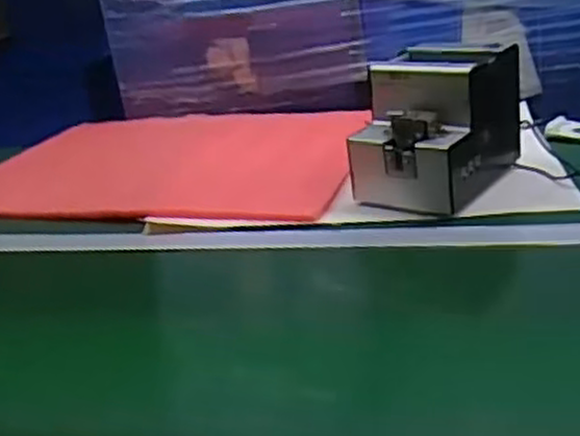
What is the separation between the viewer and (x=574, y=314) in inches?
46.53

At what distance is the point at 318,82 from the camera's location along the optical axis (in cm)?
123.2

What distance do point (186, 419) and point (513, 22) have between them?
965 mm

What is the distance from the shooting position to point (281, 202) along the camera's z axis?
1092mm

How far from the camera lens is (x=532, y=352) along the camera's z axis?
121.6 cm

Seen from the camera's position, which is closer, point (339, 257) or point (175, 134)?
point (175, 134)

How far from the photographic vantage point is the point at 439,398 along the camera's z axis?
4.240ft

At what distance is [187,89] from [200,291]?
0.39 meters

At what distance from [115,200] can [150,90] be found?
259 millimetres

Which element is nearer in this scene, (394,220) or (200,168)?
(394,220)

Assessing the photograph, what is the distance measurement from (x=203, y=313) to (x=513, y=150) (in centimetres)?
72.1

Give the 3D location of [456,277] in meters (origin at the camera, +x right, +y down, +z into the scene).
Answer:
(0.272, 0.098, 1.257)

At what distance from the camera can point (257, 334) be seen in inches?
55.91

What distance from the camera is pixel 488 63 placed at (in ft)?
2.67

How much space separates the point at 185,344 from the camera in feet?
4.89

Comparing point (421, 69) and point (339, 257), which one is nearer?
point (421, 69)

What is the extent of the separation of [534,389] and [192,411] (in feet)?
2.21

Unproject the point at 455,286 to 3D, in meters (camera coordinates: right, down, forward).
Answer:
(0.271, 0.112, 1.259)

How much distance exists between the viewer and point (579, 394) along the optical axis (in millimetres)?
1182

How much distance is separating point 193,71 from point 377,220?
0.52m

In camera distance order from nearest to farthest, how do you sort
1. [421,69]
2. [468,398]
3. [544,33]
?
1. [421,69]
2. [544,33]
3. [468,398]

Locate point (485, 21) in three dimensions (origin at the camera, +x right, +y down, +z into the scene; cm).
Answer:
(29.2, -29.2, 114.6)

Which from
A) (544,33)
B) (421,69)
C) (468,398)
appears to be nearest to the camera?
(421,69)
